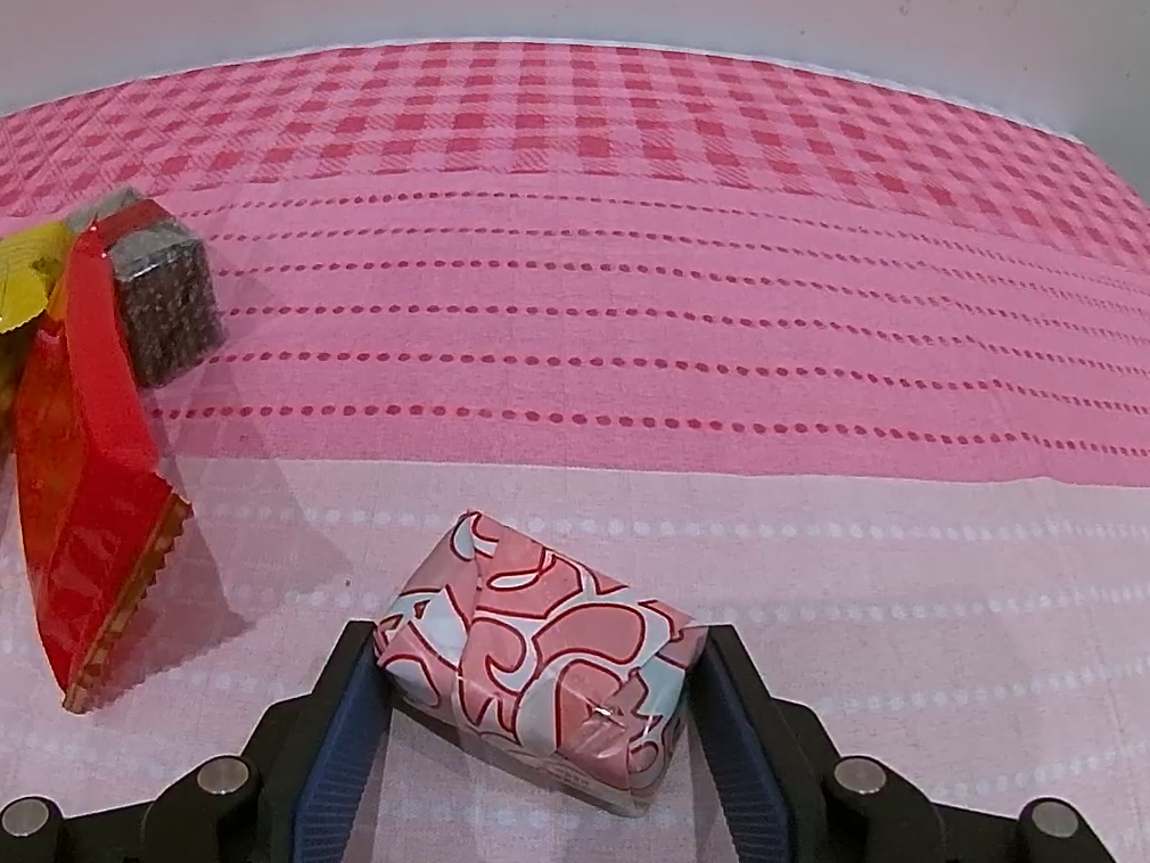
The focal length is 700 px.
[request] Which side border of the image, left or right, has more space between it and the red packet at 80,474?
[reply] Right
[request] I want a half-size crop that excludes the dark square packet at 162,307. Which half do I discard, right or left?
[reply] Left
